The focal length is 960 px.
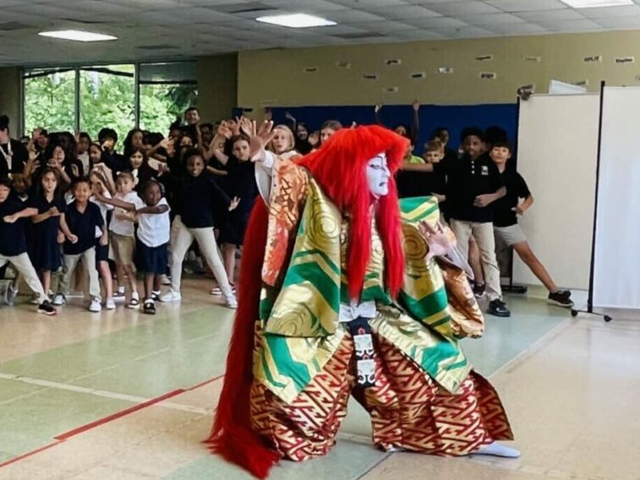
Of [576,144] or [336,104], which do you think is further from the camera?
[336,104]

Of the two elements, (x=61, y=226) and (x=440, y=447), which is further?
(x=61, y=226)

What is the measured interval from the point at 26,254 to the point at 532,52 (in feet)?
24.6

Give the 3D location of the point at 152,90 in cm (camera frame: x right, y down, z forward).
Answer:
(-296, -266, 1696)

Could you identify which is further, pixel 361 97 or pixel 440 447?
pixel 361 97

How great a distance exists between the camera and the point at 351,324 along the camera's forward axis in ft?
12.9

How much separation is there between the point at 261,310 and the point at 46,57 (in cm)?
1390

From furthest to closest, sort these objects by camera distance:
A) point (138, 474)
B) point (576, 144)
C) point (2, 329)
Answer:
point (576, 144), point (2, 329), point (138, 474)

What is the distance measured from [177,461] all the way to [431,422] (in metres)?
1.07

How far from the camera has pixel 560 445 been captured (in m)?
4.29

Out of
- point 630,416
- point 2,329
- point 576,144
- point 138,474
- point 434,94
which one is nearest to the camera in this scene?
point 138,474

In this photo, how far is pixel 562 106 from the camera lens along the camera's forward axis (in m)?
8.32

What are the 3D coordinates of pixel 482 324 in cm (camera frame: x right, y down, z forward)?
(69, 36, 412)

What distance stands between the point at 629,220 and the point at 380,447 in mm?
4106

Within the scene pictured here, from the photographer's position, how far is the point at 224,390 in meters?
4.04

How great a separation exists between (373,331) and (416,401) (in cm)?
34

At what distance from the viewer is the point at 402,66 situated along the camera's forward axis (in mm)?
13228

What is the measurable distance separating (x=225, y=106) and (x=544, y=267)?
844cm

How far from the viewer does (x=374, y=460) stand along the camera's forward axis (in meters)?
4.01

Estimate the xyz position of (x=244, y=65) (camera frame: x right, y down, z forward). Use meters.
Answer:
(-1.15, -2.67, 14.69)

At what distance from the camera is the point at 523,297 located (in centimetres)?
858

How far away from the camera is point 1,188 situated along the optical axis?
23.4ft

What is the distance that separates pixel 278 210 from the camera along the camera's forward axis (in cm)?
390
